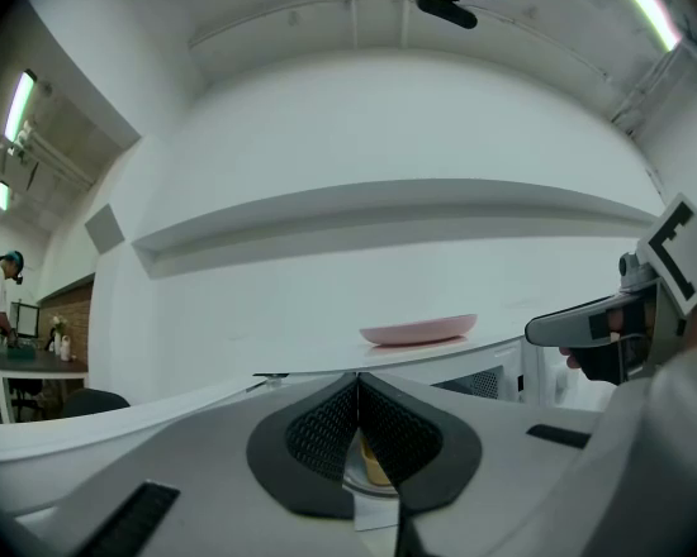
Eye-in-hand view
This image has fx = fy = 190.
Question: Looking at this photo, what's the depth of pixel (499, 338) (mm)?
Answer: roughly 211 millimetres

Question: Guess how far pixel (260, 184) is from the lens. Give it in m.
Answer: roughly 0.602 metres

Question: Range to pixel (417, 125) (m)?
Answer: roughly 0.603 metres

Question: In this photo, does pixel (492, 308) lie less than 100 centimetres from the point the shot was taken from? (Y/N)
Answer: Y

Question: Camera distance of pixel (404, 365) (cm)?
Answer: roughly 19.4 centimetres

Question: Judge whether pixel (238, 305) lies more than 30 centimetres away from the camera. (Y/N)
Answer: Y

